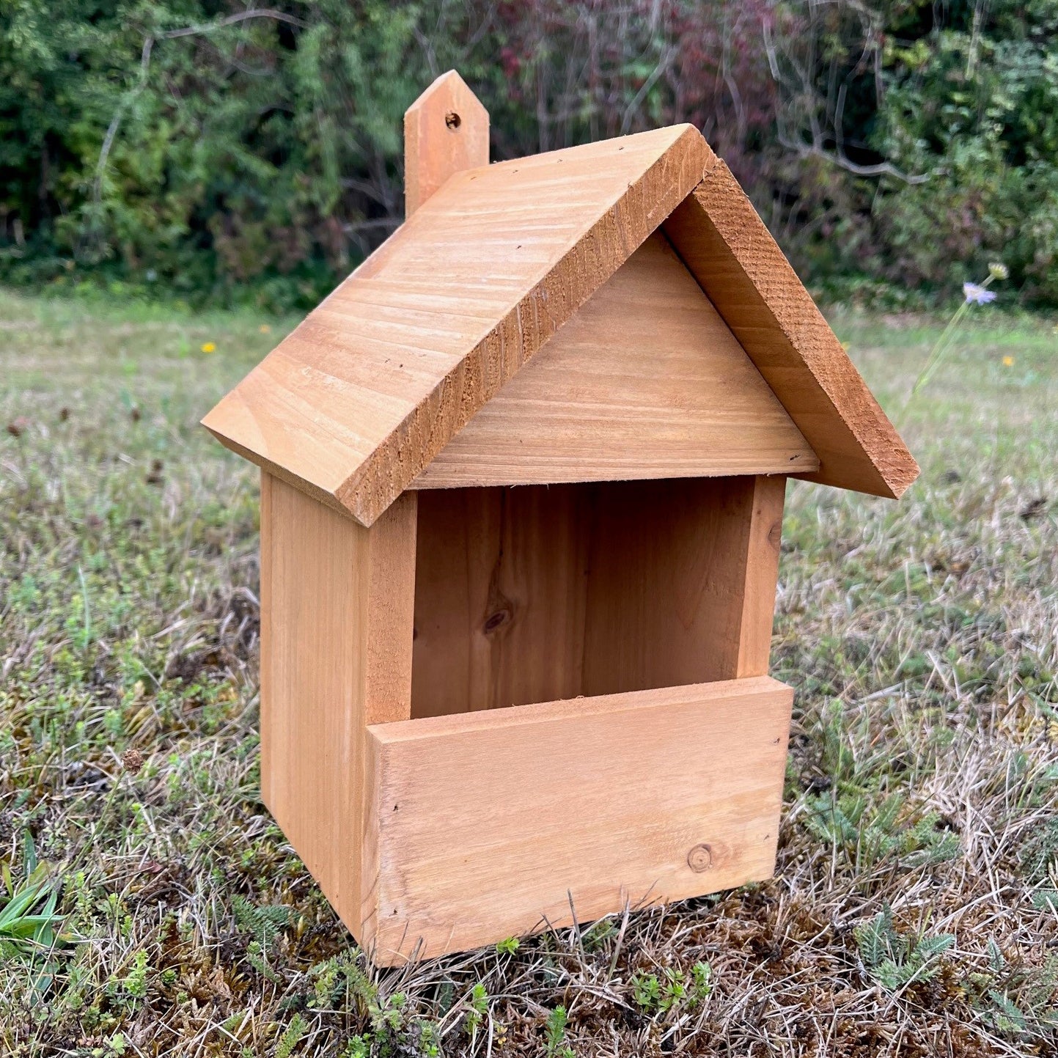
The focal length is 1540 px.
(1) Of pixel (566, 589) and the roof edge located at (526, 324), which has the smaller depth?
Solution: the roof edge located at (526, 324)
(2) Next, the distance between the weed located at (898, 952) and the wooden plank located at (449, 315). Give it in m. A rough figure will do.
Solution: 0.30 m
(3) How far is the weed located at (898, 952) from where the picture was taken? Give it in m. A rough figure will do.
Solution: 0.60 m
